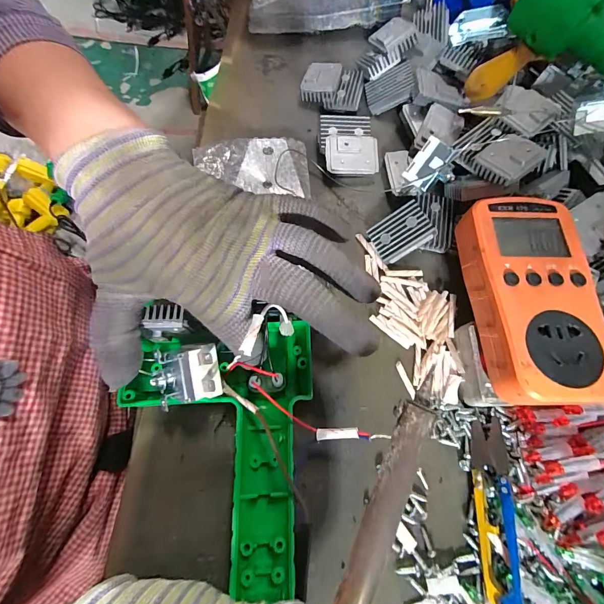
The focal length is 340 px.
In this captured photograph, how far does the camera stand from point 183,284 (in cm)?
17.5

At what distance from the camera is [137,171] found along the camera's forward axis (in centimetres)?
17.3

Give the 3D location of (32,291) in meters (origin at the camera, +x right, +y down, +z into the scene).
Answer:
(-0.169, -0.008, 0.218)

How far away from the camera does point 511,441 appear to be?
22.0 centimetres

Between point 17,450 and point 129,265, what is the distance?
127 mm

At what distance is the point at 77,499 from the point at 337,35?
1.592 feet

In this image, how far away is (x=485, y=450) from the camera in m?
0.22

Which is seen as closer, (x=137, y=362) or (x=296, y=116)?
(x=137, y=362)

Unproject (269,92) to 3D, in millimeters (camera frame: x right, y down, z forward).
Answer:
(-32, -210, 316)

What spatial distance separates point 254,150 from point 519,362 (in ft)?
0.78

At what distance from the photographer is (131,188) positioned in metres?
0.17

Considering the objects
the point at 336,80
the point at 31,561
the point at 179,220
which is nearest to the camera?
the point at 179,220

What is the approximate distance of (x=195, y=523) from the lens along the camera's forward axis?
0.22 m

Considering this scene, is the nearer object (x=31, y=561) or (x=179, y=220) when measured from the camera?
(x=179, y=220)

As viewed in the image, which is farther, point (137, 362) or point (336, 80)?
point (336, 80)

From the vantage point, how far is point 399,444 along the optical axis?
12.6cm

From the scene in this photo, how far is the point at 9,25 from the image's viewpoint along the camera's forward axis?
194 millimetres

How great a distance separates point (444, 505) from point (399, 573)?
0.05 meters

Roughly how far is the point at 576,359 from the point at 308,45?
0.37 meters

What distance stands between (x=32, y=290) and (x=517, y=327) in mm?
293

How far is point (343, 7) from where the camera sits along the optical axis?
0.32 meters

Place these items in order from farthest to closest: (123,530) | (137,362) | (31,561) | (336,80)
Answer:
(336,80), (31,561), (123,530), (137,362)

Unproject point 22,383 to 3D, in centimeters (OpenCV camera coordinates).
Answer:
(-16.0, 4.5, 20.4)
